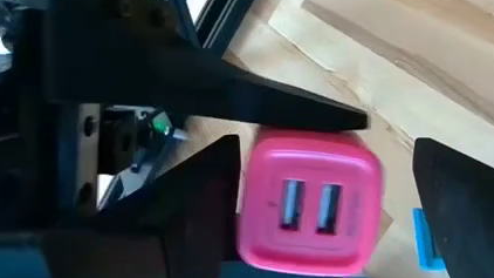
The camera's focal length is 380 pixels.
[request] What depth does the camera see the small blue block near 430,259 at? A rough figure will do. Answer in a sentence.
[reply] From the lens, the small blue block near 430,259 is about 0.22 meters away.
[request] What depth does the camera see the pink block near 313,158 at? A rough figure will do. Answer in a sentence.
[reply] From the lens, the pink block near 313,158 is about 0.09 meters away.
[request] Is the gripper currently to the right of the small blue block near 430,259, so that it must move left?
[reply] no
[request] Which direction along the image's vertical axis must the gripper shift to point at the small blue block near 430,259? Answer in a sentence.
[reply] From the wrist cam's viewpoint, getting the tool on the small blue block near 430,259 means going down.
